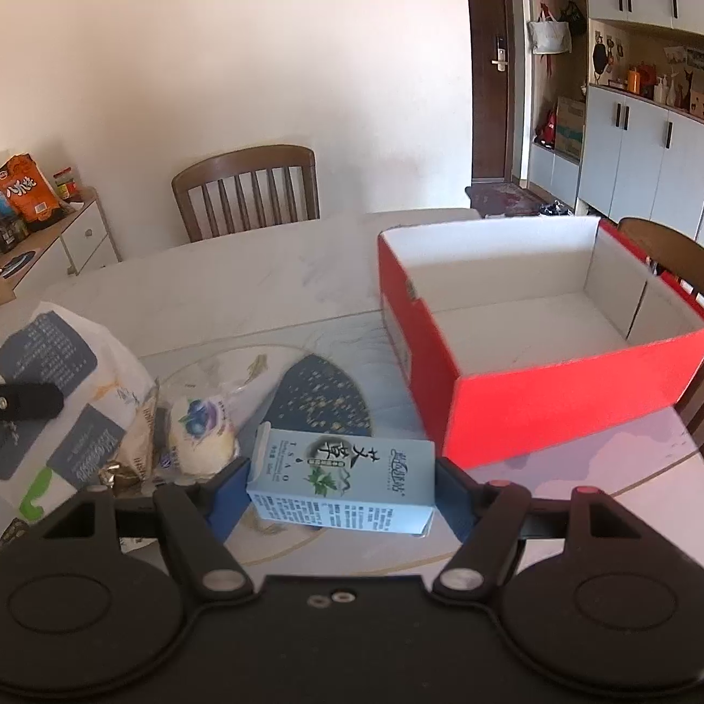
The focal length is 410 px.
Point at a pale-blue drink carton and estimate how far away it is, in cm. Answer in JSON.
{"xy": [345, 480], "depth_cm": 13.1}
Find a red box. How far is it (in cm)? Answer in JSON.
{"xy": [543, 347], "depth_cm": 39.8}
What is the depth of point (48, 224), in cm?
92.5
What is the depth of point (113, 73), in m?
0.831
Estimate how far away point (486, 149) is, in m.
2.726
